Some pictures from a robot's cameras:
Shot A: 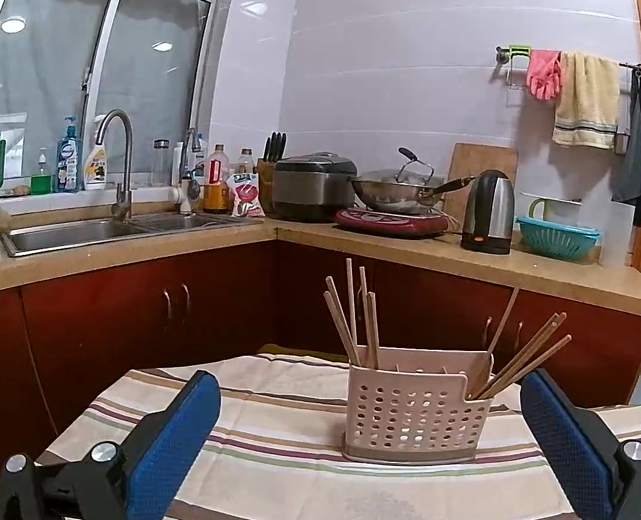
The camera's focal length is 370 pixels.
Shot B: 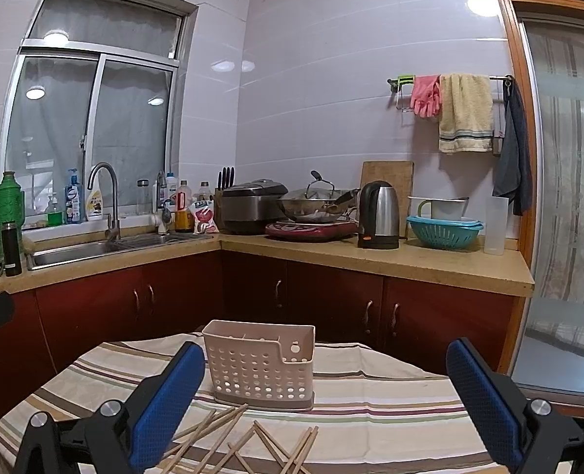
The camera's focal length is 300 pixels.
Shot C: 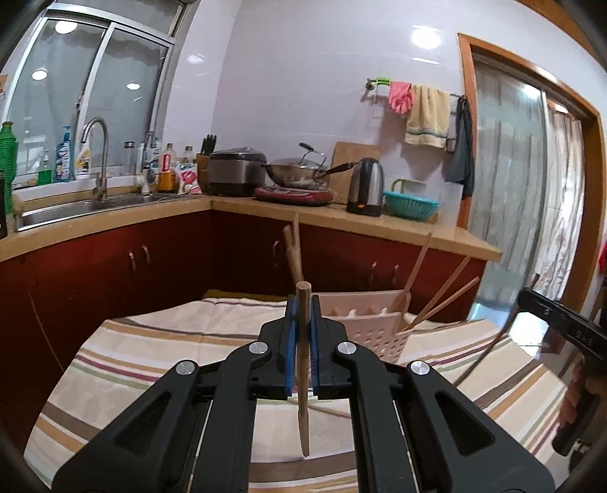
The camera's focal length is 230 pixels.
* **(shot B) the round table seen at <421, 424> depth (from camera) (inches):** 15
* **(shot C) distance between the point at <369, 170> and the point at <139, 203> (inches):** 34
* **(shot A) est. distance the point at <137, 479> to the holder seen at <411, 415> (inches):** 15
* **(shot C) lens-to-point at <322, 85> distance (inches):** 46
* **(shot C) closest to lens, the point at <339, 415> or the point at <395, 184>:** point at <339, 415>
